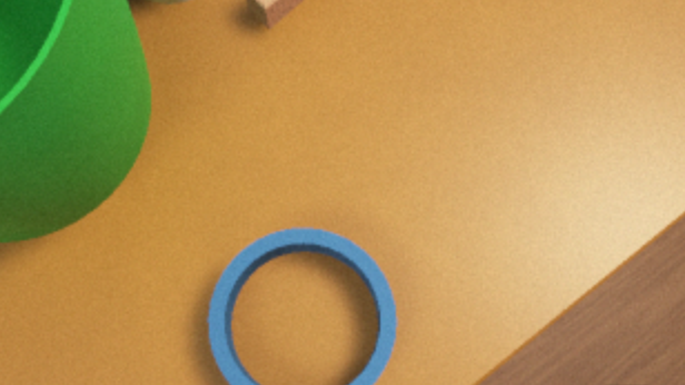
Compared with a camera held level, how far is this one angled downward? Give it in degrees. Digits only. 75
